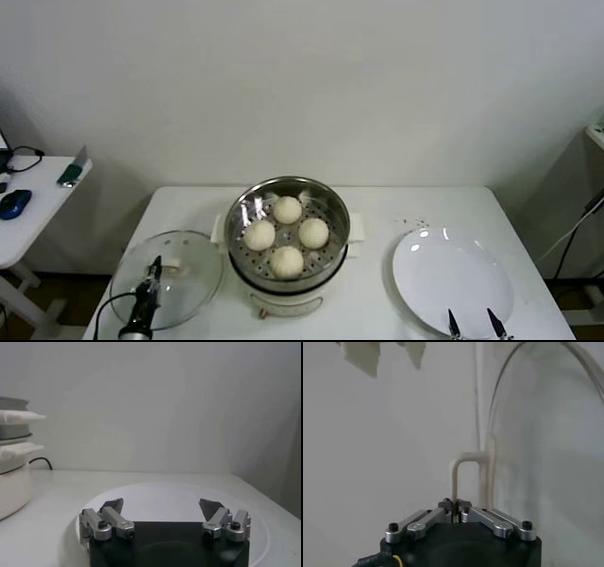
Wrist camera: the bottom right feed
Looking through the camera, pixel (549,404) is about 20.1 cm away.
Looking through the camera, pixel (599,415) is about 14.2 cm away.
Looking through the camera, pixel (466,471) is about 57.6 cm away.
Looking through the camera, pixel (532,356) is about 22.8 cm away.
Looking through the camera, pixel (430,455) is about 56.3 cm away.
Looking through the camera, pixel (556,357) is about 18.4 cm away.
